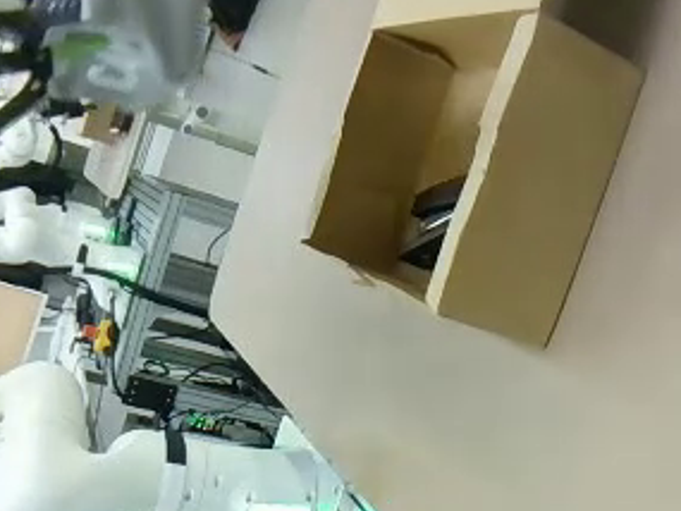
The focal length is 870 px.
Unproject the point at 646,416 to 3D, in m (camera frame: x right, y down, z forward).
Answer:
(0.157, 0.081, 0.418)

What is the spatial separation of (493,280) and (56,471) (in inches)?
23.96

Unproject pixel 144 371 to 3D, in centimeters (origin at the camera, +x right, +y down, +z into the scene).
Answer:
(-57.2, 32.8, 245.1)

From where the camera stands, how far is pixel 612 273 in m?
0.475

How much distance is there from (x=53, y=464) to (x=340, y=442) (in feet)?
1.187

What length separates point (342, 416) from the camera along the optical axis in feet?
2.401

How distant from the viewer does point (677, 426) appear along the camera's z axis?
0.398 meters

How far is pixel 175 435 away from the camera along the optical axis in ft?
3.357

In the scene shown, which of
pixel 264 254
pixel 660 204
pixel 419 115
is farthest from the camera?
pixel 264 254

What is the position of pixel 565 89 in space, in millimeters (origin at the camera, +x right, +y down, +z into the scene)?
(126, -97, 476)

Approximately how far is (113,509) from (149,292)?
1.434 m

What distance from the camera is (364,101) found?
68.4 cm

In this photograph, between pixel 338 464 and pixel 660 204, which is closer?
pixel 660 204

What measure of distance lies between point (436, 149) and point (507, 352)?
224mm

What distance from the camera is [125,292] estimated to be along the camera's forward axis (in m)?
2.419

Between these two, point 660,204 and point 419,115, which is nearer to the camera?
point 660,204

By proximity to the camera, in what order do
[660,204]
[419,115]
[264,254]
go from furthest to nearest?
[264,254], [419,115], [660,204]

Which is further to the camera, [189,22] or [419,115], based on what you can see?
[419,115]

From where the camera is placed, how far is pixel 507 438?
52.0cm

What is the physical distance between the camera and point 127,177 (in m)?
2.527

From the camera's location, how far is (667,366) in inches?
16.37

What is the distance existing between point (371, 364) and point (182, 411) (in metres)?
1.985

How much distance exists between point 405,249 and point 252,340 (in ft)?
1.110
